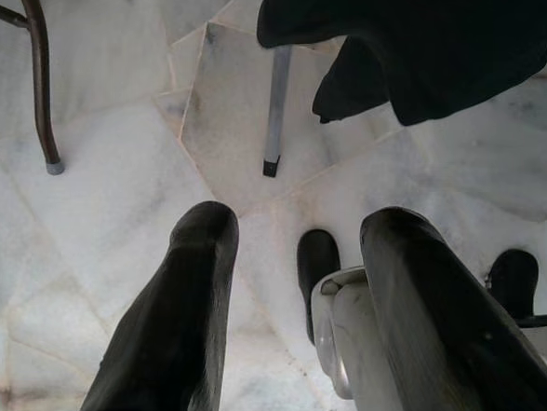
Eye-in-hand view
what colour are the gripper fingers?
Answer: black
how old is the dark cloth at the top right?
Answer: can't tell from the photo
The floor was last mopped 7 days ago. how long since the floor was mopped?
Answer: 7 days
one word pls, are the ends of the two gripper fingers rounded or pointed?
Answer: Rounded
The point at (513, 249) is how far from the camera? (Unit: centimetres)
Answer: Roughly 61.9 cm from the viewpoint.
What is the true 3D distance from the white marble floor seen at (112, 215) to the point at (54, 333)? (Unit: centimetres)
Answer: Best guess: 22.8 cm.
